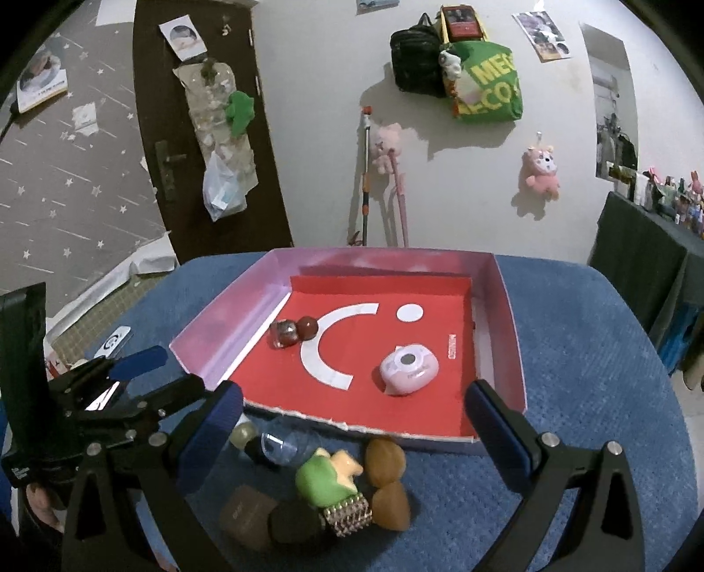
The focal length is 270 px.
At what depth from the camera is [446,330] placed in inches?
11.51

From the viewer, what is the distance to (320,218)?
1538 millimetres

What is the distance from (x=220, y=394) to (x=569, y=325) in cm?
36.8

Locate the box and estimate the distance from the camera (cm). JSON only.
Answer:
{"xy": [511, 335], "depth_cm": 19.1}

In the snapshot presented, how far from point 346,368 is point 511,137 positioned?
1.270m

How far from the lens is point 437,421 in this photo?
20.4cm

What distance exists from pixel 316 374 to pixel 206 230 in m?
1.043

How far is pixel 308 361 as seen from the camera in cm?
29.0

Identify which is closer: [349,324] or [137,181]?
[349,324]

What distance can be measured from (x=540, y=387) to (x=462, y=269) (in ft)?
0.566

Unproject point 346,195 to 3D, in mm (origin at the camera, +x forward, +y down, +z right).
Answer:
(1392, -606, -37)

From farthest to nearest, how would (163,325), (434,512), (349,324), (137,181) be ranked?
1. (137,181)
2. (163,325)
3. (349,324)
4. (434,512)

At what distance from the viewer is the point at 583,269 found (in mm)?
356

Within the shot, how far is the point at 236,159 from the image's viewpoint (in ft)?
3.505

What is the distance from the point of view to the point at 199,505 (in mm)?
155

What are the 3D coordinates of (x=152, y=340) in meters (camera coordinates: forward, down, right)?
(0.360, 0.059, -0.337)

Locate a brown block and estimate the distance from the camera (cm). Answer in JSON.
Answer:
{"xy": [247, 517], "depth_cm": 13.8}

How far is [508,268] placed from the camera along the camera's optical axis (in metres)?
0.387

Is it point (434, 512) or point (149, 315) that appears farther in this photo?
point (149, 315)

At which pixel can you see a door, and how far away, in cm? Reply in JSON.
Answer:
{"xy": [194, 132], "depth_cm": 83.0}
